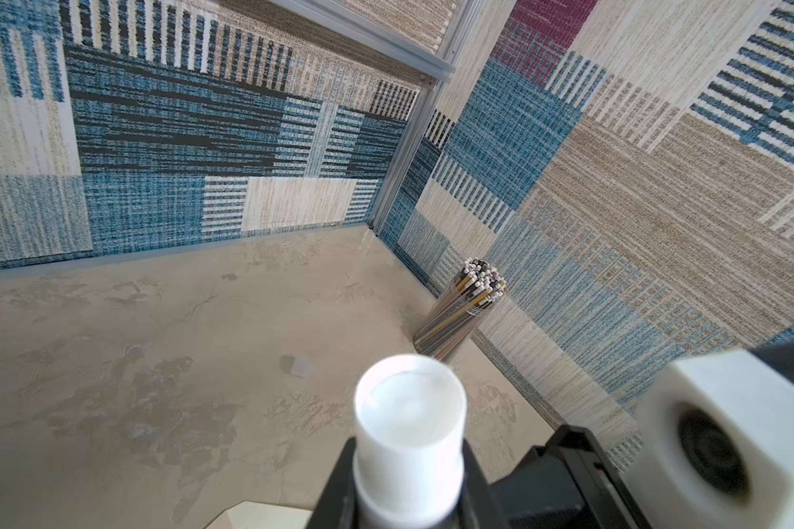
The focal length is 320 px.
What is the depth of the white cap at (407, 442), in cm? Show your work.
Real size ≈ 2.1 cm
Edges: (356, 442), (461, 444)
Size in the image = √((461 - 356)² + (444 - 442)²) = 105 px
Distance = focal length × real size / size in the image = 320 × 2.1 / 105 = 6.4 cm
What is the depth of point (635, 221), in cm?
52.0
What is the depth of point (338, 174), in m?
0.70
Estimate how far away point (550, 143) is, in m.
0.58
